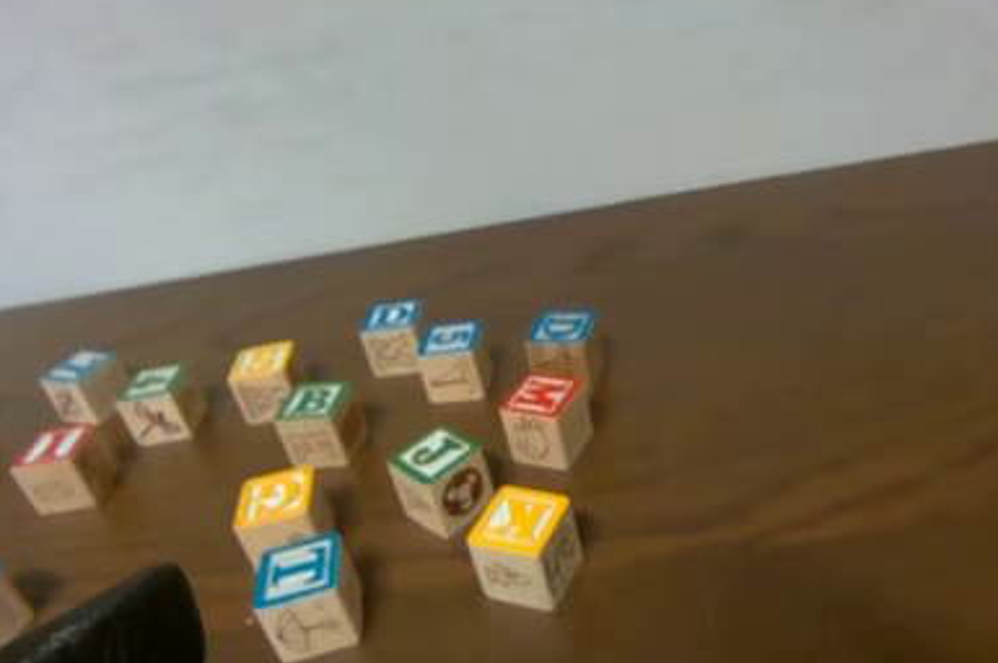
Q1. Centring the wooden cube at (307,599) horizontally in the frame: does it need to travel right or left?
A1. right

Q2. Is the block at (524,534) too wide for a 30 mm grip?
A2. Yep

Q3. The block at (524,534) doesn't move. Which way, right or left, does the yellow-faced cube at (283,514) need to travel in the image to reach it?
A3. right

